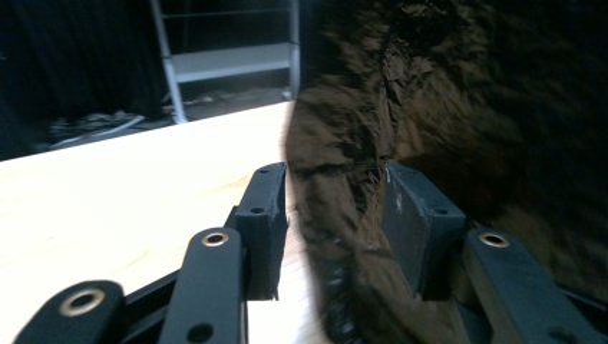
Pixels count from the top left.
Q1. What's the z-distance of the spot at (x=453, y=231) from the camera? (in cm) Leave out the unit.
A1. 7.5

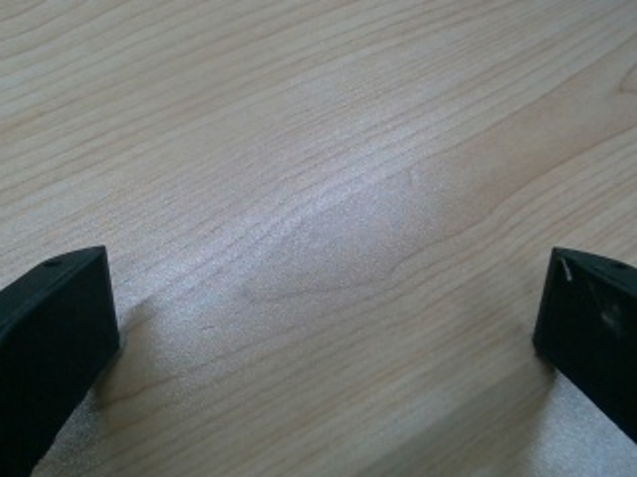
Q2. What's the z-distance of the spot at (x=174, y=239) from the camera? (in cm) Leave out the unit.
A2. 11.6

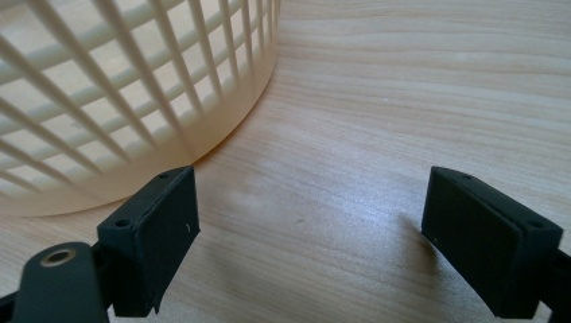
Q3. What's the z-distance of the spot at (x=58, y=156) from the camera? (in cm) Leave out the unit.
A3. 8.8

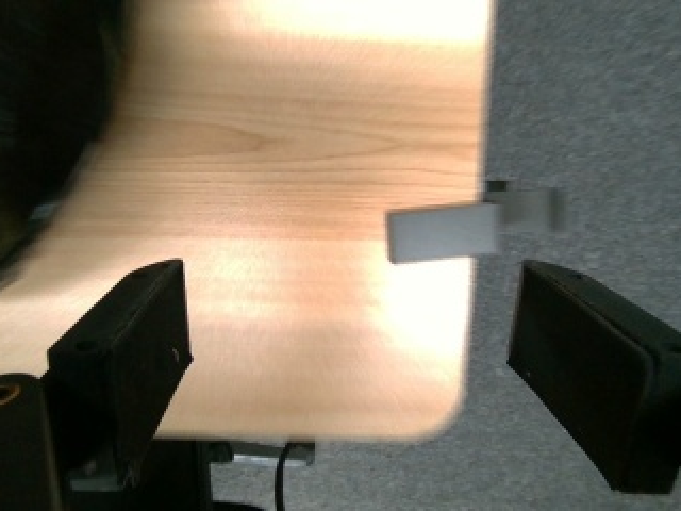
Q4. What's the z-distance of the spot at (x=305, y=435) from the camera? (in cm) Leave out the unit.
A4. 21.5

